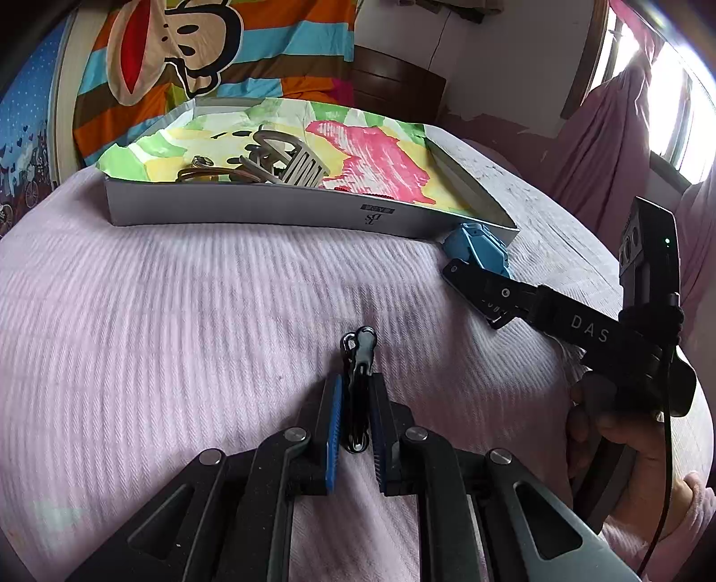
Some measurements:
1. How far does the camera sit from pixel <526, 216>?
The depth is 30.4 centimetres.
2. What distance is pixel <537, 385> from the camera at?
I'd say 13.8 centimetres.
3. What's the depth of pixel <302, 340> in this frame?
11.1 centimetres, roughly.
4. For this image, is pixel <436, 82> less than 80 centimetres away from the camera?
nope
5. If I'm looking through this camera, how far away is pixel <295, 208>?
The depth is 15.5 centimetres.
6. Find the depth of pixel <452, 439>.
10.7 centimetres from the camera.
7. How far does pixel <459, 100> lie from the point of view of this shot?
120.6 centimetres or so.
